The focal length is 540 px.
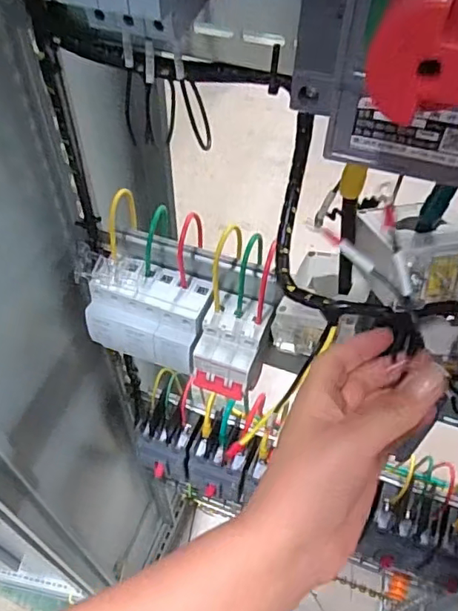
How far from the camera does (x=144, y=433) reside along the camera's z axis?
705 mm

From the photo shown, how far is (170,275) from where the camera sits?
1.684 ft

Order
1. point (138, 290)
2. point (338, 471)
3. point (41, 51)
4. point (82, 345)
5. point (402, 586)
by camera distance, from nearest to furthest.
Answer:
point (338, 471), point (41, 51), point (138, 290), point (82, 345), point (402, 586)

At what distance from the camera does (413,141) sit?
26.0cm

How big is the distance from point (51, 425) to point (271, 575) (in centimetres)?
42.1

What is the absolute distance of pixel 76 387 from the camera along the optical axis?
647mm

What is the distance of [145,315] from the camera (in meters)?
0.49

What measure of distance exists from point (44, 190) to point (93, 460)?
16.57 inches

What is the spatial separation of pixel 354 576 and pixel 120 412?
0.77m

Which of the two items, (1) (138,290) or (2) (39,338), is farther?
(2) (39,338)

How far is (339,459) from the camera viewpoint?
10.52 inches

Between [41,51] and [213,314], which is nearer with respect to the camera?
[41,51]

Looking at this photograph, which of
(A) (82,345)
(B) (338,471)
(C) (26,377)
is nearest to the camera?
(B) (338,471)

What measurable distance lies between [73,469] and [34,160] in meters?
0.41

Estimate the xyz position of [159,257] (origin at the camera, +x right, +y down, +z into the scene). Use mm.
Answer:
(-66, -44, 512)

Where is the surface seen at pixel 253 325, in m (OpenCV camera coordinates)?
(0.020, 0.019, 0.478)

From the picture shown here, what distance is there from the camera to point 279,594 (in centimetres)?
25.5

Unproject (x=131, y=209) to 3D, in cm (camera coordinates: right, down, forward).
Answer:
(-9.3, -8.9, 51.9)

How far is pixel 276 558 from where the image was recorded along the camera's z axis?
0.840 ft

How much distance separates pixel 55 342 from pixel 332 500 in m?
0.40

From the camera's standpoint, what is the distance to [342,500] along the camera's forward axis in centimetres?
26.6

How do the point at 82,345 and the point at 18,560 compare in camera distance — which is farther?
the point at 18,560

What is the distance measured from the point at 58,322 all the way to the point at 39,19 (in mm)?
299
